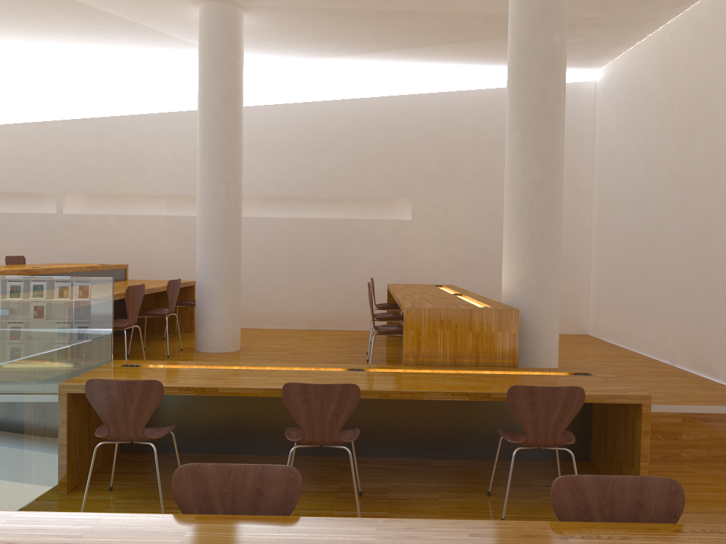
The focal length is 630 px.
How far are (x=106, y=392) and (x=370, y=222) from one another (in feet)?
16.5

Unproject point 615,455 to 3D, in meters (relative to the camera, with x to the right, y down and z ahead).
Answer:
(1.49, 1.09, 3.71)

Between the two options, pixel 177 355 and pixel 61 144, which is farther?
pixel 61 144

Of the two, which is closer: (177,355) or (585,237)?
(177,355)

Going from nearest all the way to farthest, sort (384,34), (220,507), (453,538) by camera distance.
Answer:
(453,538) < (220,507) < (384,34)

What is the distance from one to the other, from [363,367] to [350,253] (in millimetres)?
3872

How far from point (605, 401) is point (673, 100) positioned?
11.9 feet

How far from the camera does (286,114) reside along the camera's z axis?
7729 millimetres

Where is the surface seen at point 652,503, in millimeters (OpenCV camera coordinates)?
(846, 678, 1837)

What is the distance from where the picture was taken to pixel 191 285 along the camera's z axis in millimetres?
7156

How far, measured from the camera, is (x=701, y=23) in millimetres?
5290

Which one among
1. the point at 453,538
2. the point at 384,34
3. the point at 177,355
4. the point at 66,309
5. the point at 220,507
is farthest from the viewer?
the point at 384,34

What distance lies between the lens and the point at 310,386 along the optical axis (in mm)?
3074

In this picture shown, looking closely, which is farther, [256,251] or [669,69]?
[256,251]

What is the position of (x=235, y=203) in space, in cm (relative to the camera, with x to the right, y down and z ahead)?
(-121, -65, 596)

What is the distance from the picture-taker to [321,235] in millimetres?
7775

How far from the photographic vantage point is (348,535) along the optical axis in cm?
163

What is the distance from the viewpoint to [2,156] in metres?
7.76

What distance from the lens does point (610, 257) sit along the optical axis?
718 cm

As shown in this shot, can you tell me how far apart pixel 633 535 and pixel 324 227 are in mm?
6348

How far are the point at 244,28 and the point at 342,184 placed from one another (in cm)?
215

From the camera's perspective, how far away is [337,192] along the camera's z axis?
7.76 m

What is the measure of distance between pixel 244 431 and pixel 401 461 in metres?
1.04
